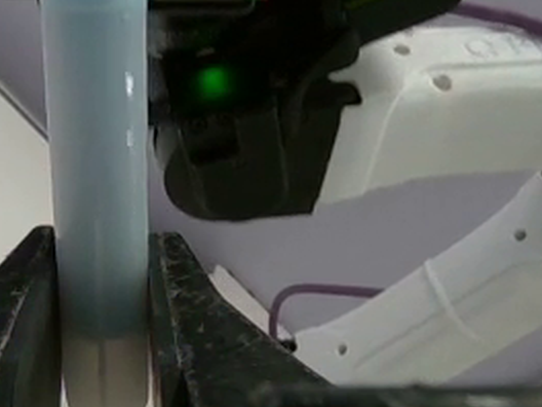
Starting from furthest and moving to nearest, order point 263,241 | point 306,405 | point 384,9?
1. point 263,241
2. point 384,9
3. point 306,405

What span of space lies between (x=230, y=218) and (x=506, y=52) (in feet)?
0.436

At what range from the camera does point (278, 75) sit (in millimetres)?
280

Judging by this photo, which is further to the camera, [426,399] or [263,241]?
[263,241]

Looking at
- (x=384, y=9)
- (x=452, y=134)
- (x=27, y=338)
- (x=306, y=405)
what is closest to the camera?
(x=306, y=405)

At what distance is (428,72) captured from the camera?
1.045 feet

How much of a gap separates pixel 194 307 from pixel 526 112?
0.262 metres

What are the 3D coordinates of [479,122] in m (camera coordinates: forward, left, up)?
(0.331, -0.080, 0.032)

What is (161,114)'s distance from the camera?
28.4 centimetres

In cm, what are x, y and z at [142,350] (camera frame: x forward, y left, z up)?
(8.8, 1.4, -1.6)

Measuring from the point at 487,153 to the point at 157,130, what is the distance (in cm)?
13.8

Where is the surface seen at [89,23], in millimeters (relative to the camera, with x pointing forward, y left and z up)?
(97, 22, 22)

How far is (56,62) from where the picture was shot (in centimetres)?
10.0

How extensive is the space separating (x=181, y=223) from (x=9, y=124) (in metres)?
0.210

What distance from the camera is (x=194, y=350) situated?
89 mm

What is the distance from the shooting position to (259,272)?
32.98 inches

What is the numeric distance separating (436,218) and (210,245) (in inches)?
8.74

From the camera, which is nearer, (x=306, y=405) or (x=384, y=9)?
(x=306, y=405)

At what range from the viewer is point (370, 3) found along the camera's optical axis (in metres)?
0.277

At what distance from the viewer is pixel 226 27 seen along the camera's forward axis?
0.899 ft

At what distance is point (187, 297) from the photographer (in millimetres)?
106

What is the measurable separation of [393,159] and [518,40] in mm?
75
